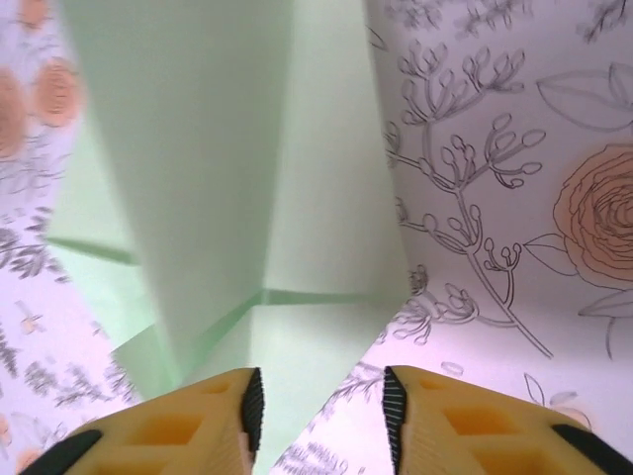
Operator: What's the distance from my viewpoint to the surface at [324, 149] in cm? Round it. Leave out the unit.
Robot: 13
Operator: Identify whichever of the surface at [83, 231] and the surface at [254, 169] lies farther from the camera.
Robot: surface at [83, 231]
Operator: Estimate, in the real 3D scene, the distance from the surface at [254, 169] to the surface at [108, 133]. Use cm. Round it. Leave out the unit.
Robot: 7
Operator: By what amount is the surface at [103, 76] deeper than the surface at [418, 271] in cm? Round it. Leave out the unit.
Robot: 4
